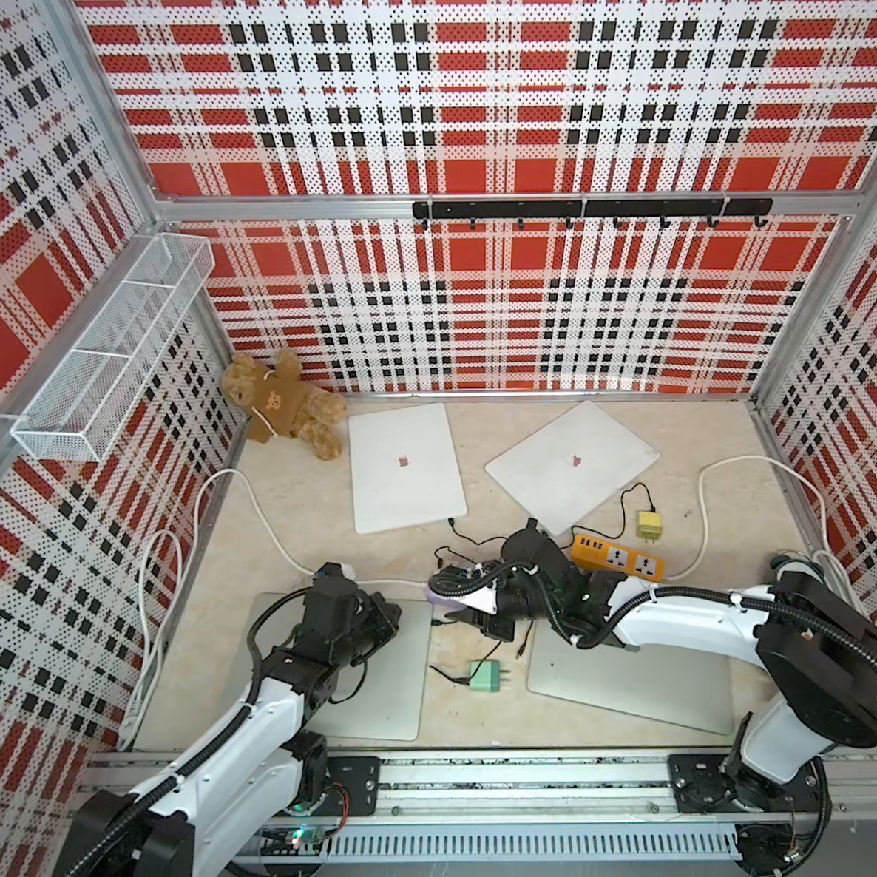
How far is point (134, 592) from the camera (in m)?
0.878
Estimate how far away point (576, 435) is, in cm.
116.4
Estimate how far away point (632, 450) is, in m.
1.142
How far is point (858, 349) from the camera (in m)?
0.960
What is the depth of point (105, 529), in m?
0.815
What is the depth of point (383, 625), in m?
0.773
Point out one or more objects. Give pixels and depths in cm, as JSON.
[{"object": "green charger adapter", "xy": [489, 674], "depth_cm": 82.7}, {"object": "white wire mesh shelf", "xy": [91, 386], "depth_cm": 72.5}, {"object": "brown teddy bear", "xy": [276, 400], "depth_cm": 111.7}]
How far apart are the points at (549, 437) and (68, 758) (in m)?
0.933
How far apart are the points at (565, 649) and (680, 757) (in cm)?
21.3
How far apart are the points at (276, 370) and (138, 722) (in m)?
0.661
